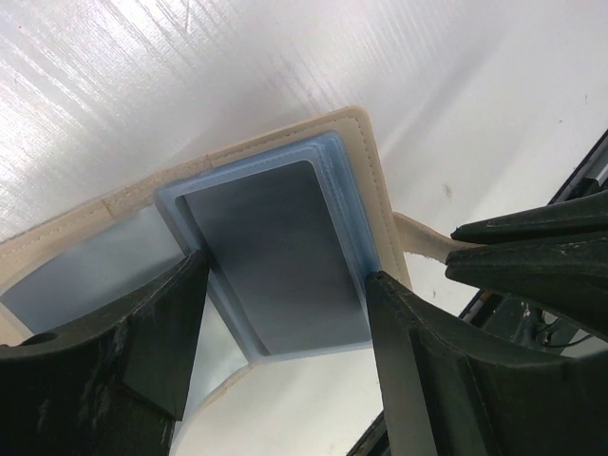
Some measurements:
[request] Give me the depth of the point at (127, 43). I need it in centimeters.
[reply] 12.3
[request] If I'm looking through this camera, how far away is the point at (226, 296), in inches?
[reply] 6.1
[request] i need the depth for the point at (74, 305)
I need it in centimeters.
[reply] 13.0
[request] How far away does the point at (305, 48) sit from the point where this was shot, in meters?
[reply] 0.153
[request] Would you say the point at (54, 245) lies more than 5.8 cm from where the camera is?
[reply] yes
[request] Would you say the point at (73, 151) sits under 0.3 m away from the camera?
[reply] yes
